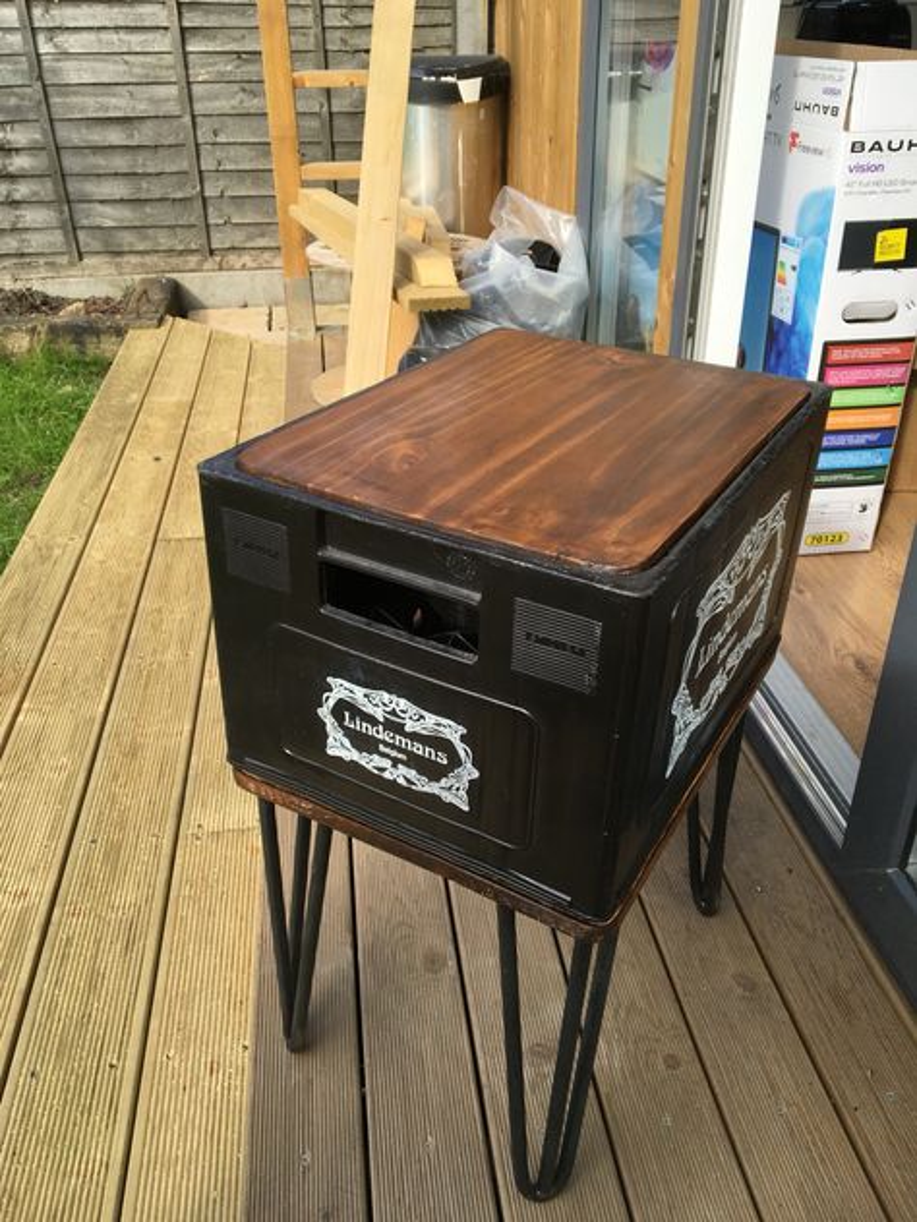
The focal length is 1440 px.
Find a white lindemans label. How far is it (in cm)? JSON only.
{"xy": [728, 625], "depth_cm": 121.0}
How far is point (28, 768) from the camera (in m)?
1.975
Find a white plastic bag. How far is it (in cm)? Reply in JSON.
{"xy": [517, 277], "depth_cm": 268.0}
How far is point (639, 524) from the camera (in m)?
1.058
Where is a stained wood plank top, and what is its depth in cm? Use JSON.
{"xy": [540, 447], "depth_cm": 117.5}
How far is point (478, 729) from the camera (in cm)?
109.7
